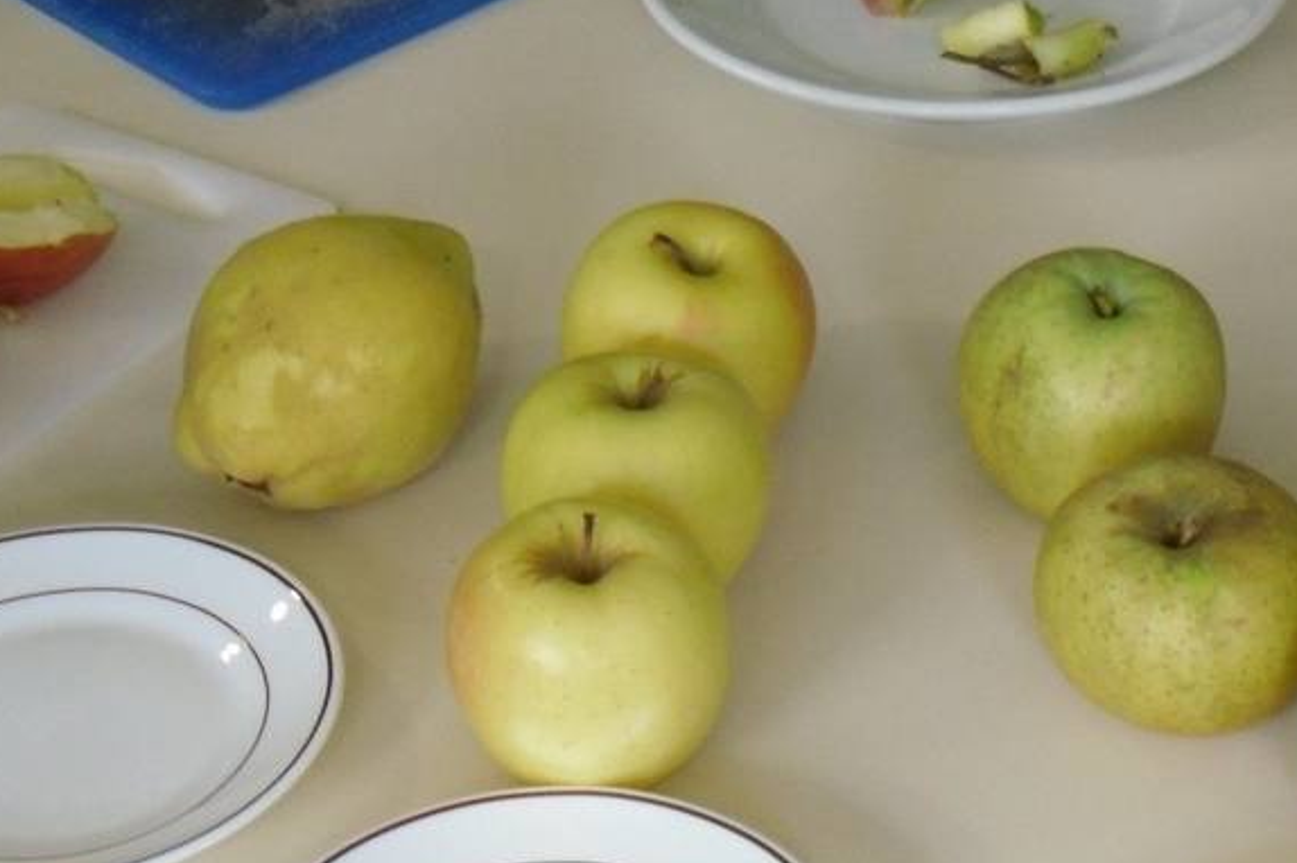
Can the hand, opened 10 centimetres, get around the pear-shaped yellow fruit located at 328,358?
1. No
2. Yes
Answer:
2.
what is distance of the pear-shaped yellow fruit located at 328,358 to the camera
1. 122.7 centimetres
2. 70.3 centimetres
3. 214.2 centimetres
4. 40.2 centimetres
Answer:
1.
